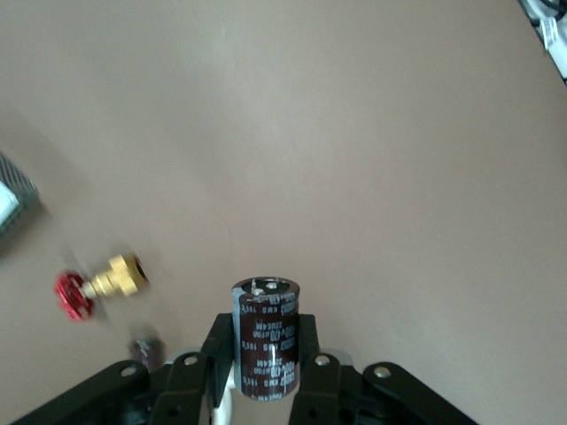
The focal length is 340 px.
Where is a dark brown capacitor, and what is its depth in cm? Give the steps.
Position in the image: (265, 336)
Endpoints: (265, 277), (265, 400)
Span in the image = 400 - 277 = 123 px
True span ≈ 5.1 cm
Depth = focal length · true span / span in the image = 340 · 5.1 / 123 = 14.1 cm
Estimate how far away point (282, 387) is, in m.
0.144
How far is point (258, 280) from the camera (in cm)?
15.7
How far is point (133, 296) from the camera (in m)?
0.362
